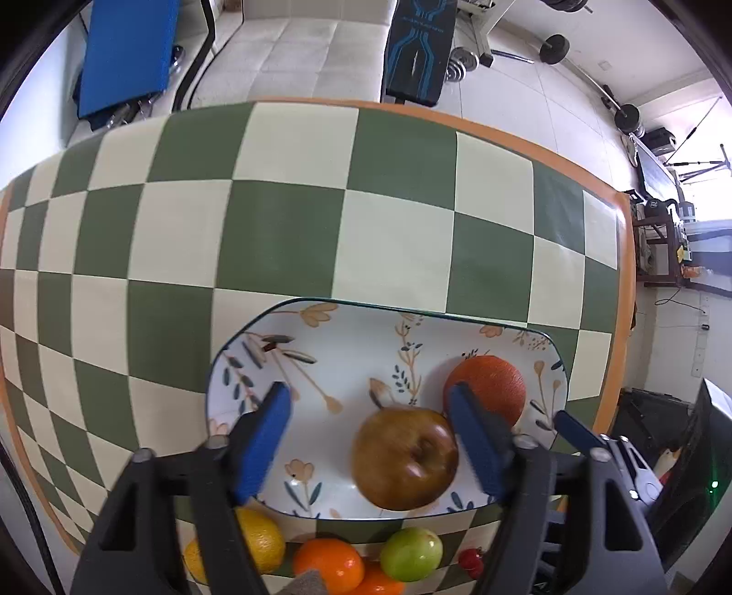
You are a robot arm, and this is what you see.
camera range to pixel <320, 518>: 16 centimetres
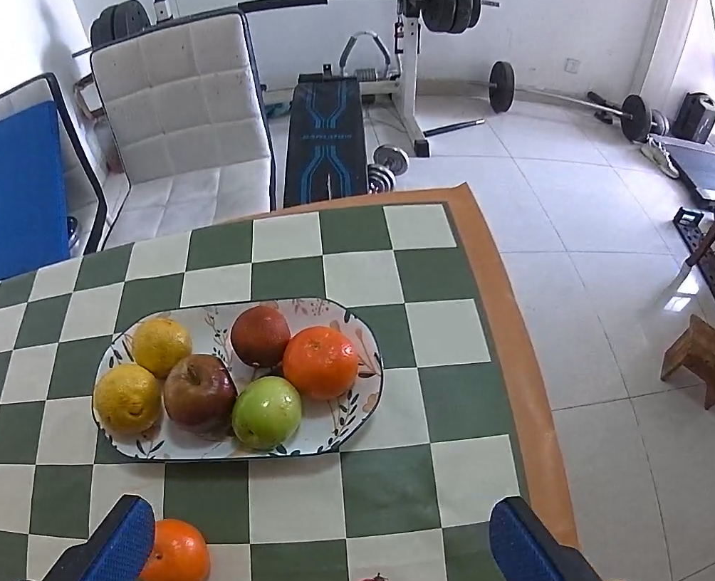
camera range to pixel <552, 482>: 33 centimetres
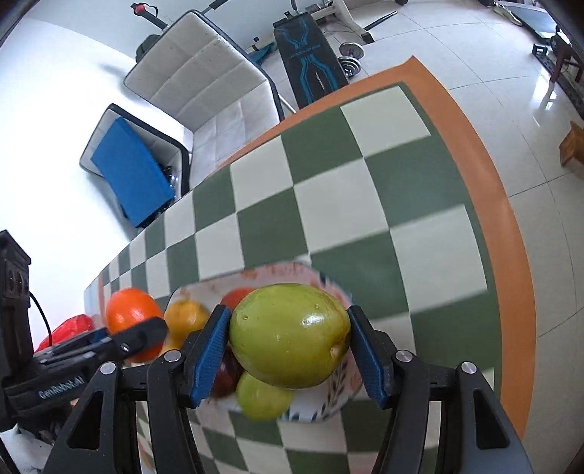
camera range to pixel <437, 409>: 13 centimetres
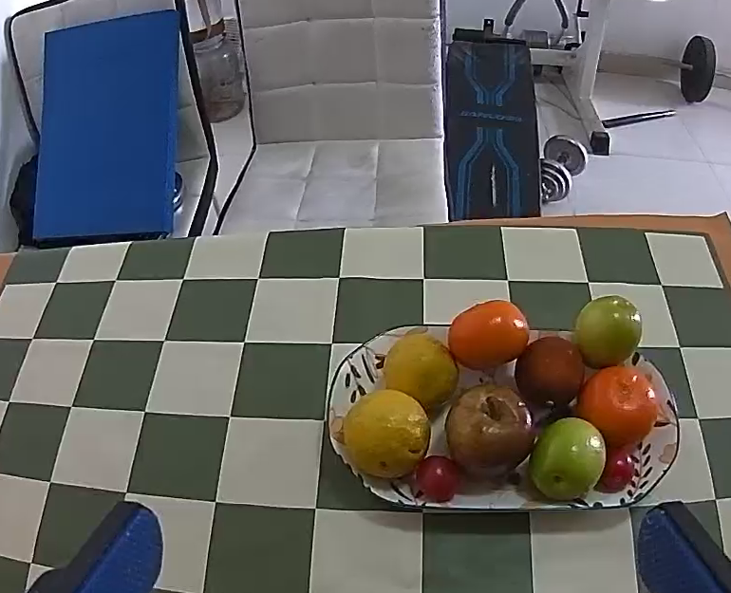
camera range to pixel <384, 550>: 38 centimetres
